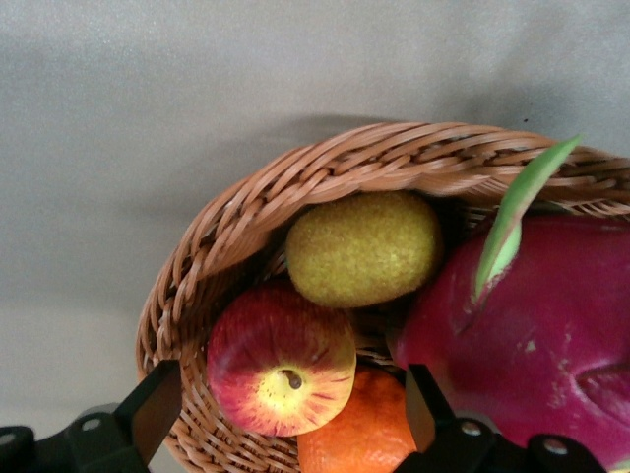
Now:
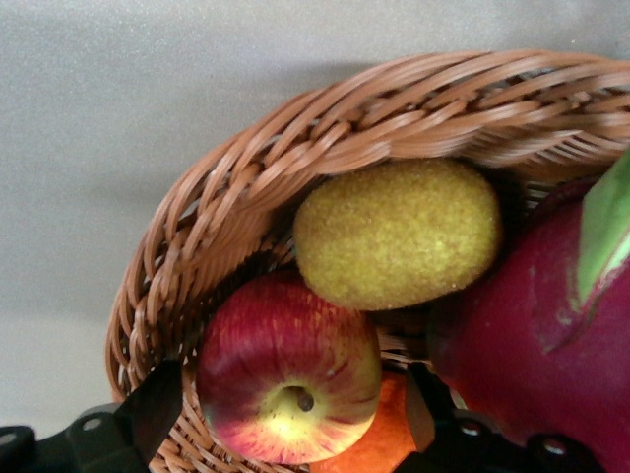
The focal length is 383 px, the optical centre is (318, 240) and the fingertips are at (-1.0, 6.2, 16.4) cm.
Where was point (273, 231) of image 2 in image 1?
[268, 247]
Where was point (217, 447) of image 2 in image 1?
[219, 431]
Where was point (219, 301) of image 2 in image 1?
[223, 304]
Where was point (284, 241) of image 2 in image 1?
[277, 255]
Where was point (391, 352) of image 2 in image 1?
[367, 349]
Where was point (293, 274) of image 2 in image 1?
[285, 282]
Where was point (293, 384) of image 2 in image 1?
[285, 368]
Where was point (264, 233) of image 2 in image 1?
[262, 248]
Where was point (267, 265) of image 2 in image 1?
[262, 275]
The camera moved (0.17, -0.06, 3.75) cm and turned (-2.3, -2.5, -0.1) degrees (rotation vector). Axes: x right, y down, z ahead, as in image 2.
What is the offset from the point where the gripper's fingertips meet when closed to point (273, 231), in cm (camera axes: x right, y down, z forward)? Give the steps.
Match in image 1: (268, 247)
Lens distortion: small
Without the rotation = (268, 247) rotated by (2.3, 2.5, 0.1) degrees = (285, 232)
Parallax in x = 285 − 273 = 12 px
Pixels from centre = 285 − 318 = -33 px
Depth = (focal length × move right − pixels from centre × move ahead) ÷ parallax = (383 × 0.17 − (-33) × 3.75) ÷ 12 = (65.11 − (-123.75)) ÷ 12 = 188.86 ÷ 12 = 15.7 cm
Right of the camera = (x − centre x) × depth ÷ focal length = (273 − 318) × 15.7 ÷ 383 = -1.8 cm
Down from the camera = (y − centre y) × depth ÷ focal length = (231 − 240) × 15.7 ÷ 383 = -0.4 cm
From the fingertips = (right, down, depth) − fingertips = (-1.8, -0.4, 15.7) − (-1.0, 6.2, 16.4) = (-0.8, -6.6, -0.7) cm
Is that point where the fingertips would close? no
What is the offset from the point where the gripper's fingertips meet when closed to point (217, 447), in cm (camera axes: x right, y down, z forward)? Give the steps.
Match in image 1: (219, 431)
Lens distortion: small
Without the rotation = (219, 431) rotated by (2.3, 2.5, 0.1) degrees = (238, 410)
Parallax in y = 410 − 447 = -37 px
Pixels from centre = 410 − 240 = 170 px
Depth = (focal length × move down − pixels from centre × move ahead) ÷ parallax = (383 × (-0.06) − 170 × 3.75) ÷ (-37) = (-22.98 − 637.5) ÷ (-37) = -660.48 ÷ (-37) = 17.9 cm
Right of the camera = (x − centre x) × depth ÷ focal length = (217 − 318) × 17.9 ÷ 383 = -4.7 cm
Down from the camera = (y − centre y) × depth ÷ focal length = (447 − 240) × 17.9 ÷ 383 = 9.7 cm
From the fingertips = (right, down, depth) − fingertips = (-4.7, 9.7, 17.9) − (-1.0, 6.2, 16.4) = (-3.7, 3.5, 1.5) cm
Is that point where the fingertips would close? no
